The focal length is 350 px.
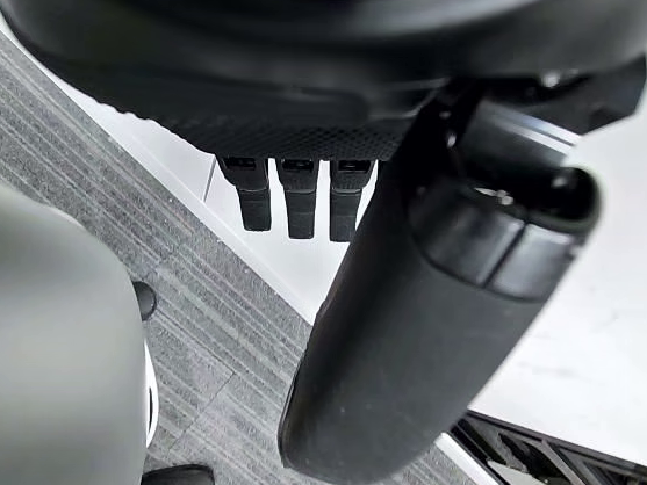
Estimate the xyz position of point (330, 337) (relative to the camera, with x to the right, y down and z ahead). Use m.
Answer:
(0.001, 0.018, 0.064)

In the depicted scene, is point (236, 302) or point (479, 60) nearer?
point (479, 60)

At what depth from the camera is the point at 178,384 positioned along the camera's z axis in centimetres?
56.6

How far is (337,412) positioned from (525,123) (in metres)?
0.06

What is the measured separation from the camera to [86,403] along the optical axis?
0.12 metres

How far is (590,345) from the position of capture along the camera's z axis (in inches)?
8.06

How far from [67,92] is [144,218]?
234 mm

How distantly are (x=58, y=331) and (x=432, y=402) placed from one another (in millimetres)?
135

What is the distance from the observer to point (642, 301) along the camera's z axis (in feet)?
0.53

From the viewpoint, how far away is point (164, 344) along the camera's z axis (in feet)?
1.87

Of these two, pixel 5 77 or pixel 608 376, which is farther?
pixel 5 77

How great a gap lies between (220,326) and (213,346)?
35mm

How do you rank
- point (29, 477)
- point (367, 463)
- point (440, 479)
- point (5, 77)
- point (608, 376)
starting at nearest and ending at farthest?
point (367, 463), point (29, 477), point (608, 376), point (5, 77), point (440, 479)

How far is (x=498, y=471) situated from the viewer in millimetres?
543

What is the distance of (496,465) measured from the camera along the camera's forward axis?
54.2cm

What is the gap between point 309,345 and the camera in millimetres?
72

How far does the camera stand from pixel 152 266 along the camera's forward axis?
1.919ft

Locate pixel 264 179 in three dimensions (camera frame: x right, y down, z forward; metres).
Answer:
(-0.021, -0.023, 0.129)

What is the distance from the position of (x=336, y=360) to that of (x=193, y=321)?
585 millimetres

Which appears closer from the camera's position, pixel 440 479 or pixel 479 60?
pixel 479 60

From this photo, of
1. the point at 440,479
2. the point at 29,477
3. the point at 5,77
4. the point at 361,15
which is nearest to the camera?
the point at 361,15

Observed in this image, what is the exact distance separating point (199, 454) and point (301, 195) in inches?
23.19

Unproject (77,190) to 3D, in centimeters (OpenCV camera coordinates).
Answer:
(-39.5, -8.2, 56.9)
